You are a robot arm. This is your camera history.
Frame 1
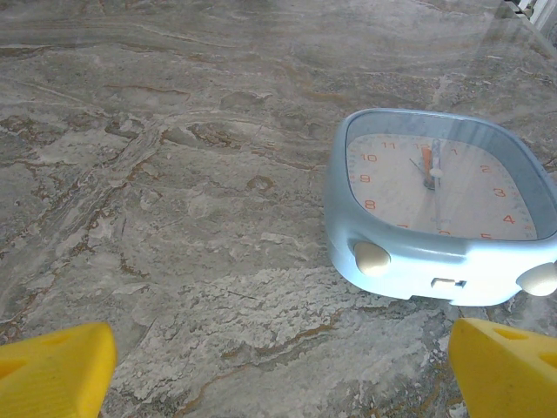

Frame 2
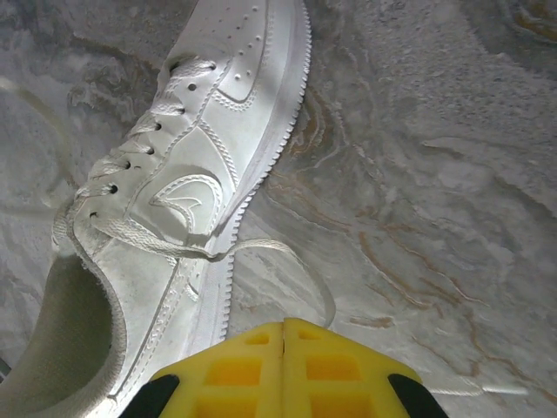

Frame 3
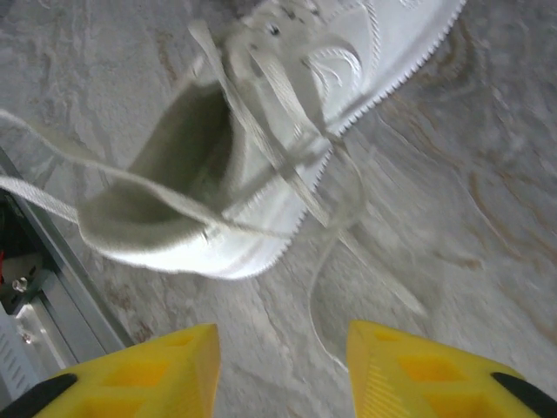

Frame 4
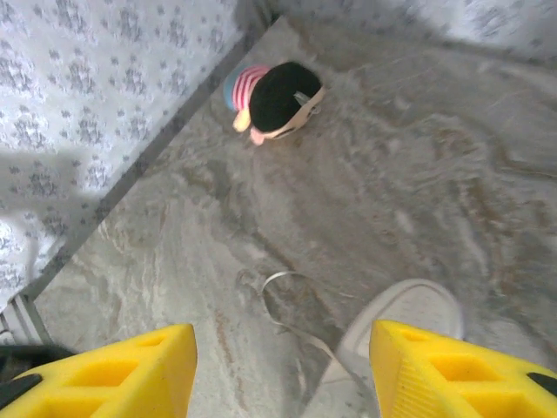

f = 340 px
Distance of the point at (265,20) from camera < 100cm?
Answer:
yes
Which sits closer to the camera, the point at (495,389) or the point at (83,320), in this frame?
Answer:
point at (495,389)
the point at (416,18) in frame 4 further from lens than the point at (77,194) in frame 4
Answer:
no
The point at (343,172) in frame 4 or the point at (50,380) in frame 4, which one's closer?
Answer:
point at (50,380) in frame 4
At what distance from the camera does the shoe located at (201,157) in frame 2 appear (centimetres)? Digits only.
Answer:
17.2
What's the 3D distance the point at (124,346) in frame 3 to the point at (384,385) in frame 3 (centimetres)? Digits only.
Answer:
26.6
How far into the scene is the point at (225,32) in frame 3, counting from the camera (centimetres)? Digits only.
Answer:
14.7
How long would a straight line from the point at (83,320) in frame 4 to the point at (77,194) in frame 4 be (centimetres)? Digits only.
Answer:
22.6
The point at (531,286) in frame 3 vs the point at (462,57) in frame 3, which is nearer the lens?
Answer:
point at (531,286) in frame 3
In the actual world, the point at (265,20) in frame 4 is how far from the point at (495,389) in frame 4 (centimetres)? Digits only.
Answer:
77.6
